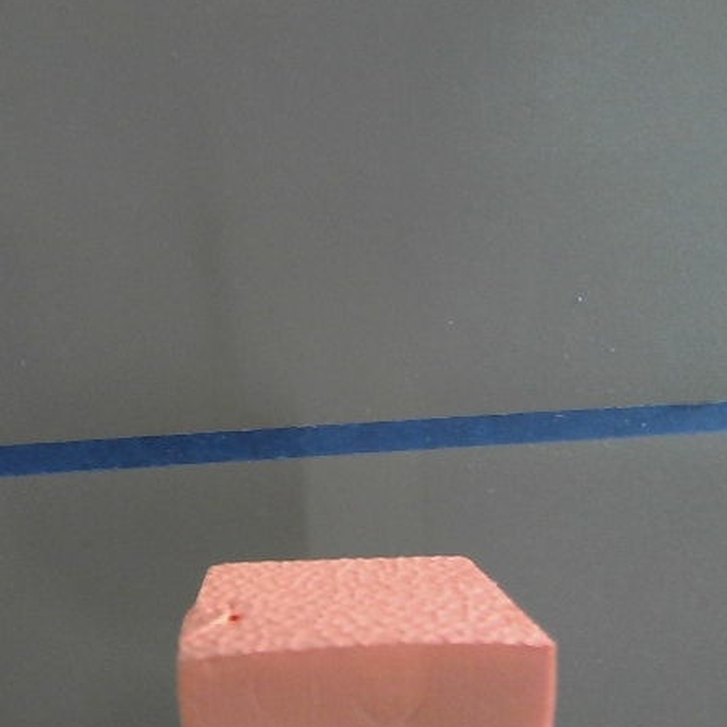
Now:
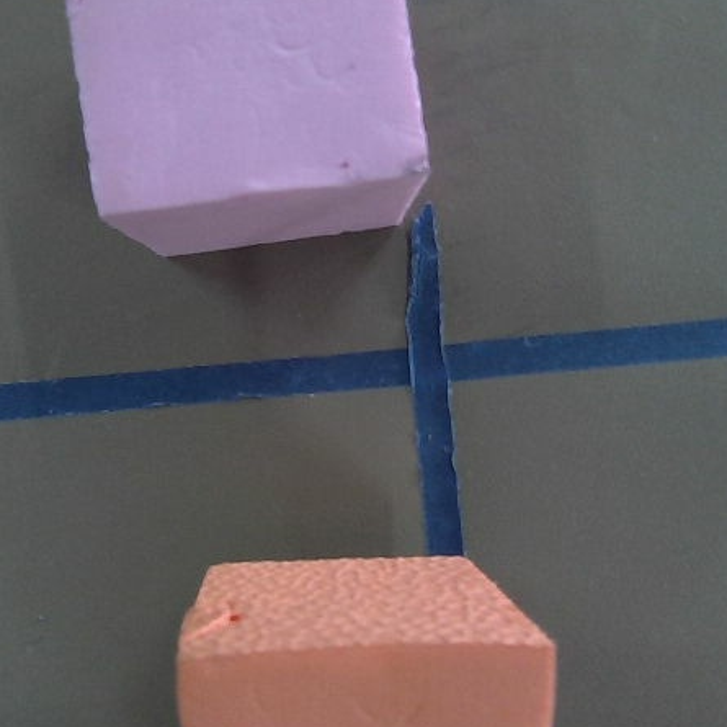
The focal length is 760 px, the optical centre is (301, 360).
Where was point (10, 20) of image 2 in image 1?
out of view
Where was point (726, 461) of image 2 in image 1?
out of view
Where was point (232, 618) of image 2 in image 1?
moved
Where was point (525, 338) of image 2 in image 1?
out of view
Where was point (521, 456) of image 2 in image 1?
out of view
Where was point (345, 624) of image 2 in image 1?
moved
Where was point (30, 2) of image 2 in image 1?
out of view
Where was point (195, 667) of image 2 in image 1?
moved
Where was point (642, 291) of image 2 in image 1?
out of view
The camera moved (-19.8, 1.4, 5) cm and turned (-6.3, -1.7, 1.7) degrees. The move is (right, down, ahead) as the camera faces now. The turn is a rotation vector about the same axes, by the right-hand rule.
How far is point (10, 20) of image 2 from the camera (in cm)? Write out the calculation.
In image 1: out of view, so can't triangulate
Estimated depth ≈ 19.7 cm
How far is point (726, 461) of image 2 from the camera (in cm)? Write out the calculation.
In image 1: out of view, so can't triangulate
Estimated depth ≈ 19.3 cm
